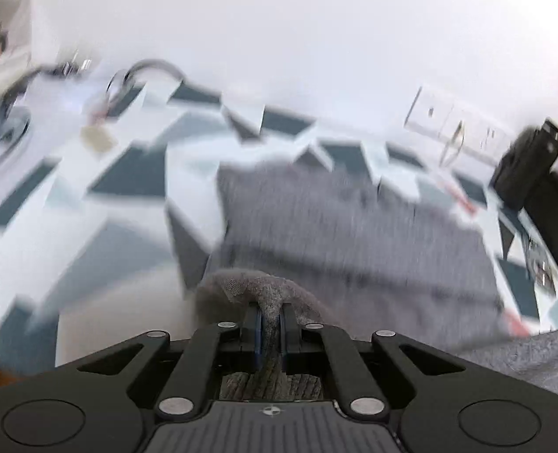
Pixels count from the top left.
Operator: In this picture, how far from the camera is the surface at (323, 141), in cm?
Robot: It's 59.5 centimetres away.
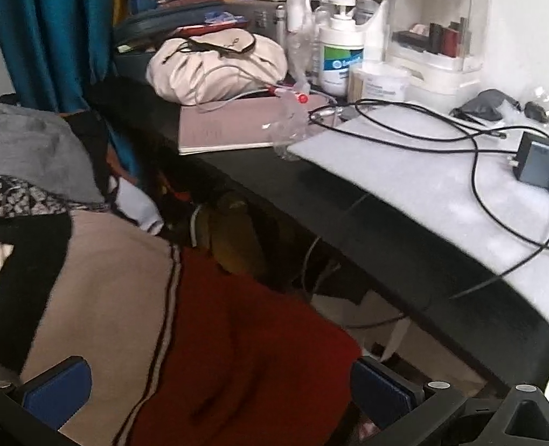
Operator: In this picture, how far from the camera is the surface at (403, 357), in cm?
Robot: It's 77.2 centimetres away.
